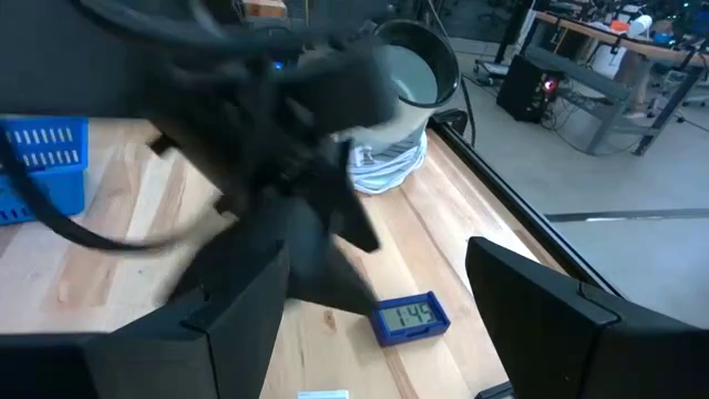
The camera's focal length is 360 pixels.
- estimated depth of the small blue clock: 30.3 centimetres
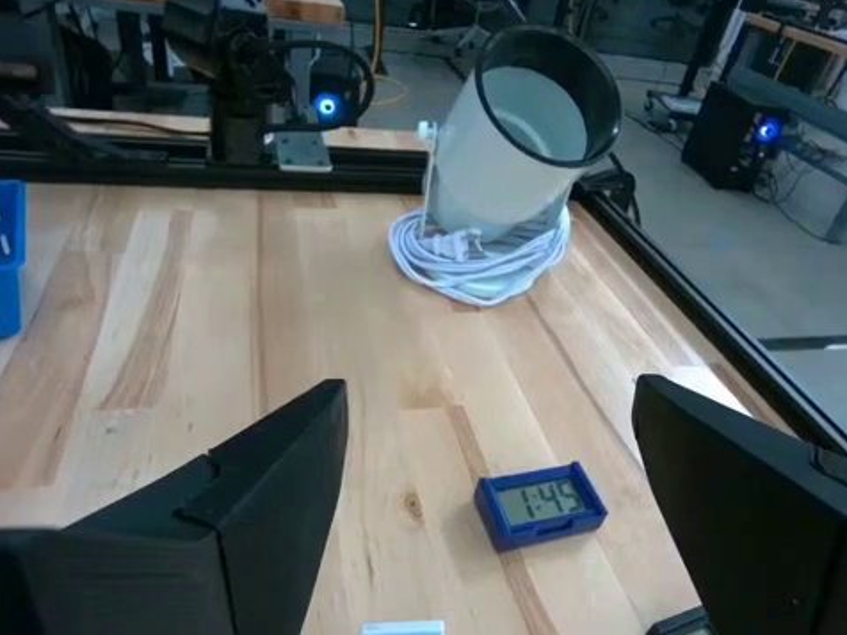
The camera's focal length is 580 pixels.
- estimated depth of the small blue clock: 30.2 centimetres
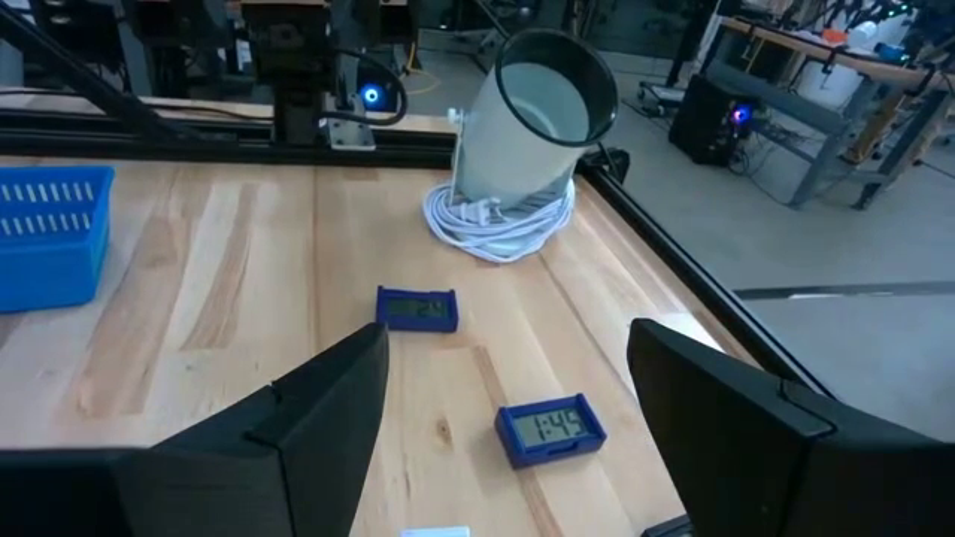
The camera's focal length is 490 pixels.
- estimated depth of the small blue clock seen at 548,431: 30.2 centimetres
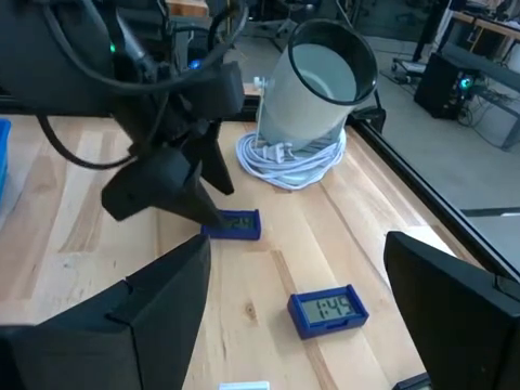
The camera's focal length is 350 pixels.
- estimated depth of the small blue clock seen at 326,312: 30.3 centimetres
